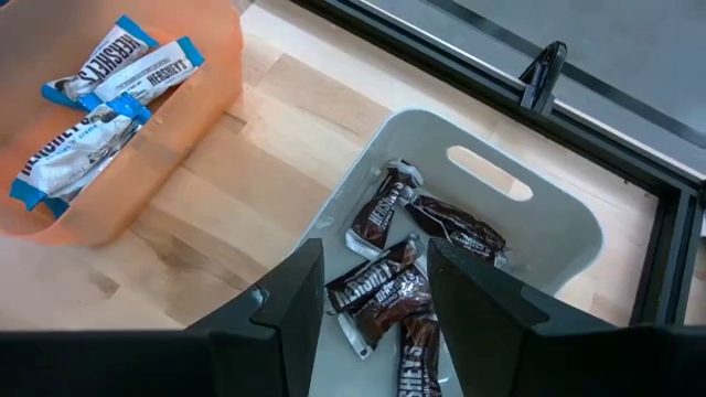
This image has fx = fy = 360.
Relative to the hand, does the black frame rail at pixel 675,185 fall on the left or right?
Right
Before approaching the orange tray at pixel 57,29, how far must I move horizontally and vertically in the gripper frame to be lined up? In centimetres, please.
Left 21.6 centimetres and up 7.8 centimetres
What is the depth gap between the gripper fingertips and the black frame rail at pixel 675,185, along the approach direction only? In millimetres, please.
169 millimetres
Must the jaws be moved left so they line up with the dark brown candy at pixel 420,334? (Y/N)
N
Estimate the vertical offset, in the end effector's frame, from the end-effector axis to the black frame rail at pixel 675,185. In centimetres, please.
Down 3.5 centimetres
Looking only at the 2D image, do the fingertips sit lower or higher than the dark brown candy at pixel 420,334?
Higher
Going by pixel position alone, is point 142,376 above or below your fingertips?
Below
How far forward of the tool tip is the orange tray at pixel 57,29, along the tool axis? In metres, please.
0.178 metres
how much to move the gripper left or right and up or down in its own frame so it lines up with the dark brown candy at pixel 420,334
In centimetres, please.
Right 3.4 centimetres and down 10.7 centimetres
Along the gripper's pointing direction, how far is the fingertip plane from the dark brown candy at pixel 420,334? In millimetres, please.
87 millimetres
